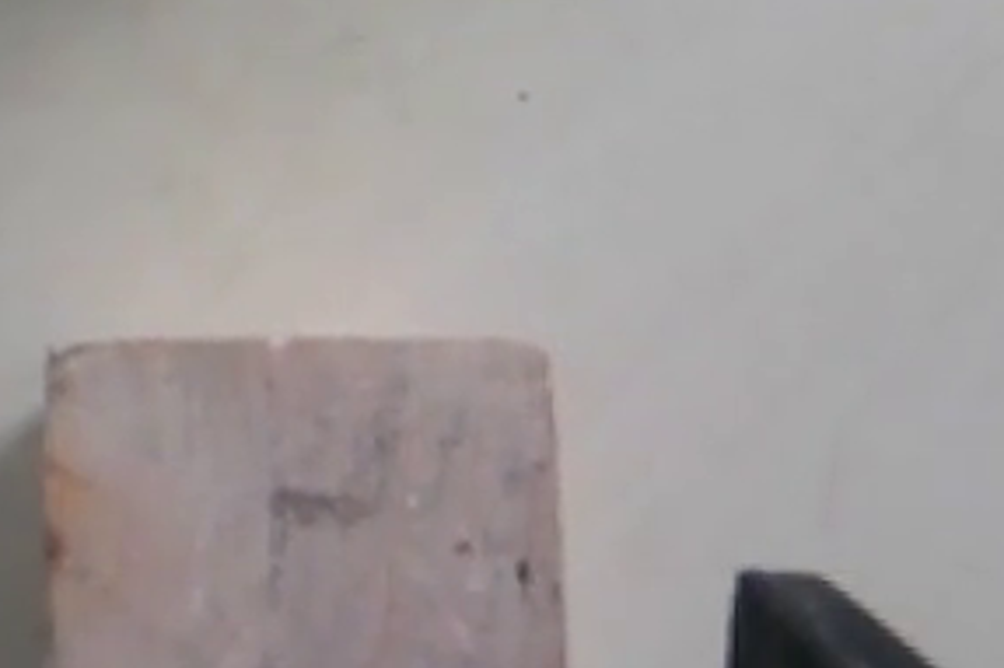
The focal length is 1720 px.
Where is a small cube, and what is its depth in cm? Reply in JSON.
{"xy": [306, 659], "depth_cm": 12.6}
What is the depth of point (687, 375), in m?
0.17
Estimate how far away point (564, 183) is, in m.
0.17
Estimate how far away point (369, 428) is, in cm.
12.9
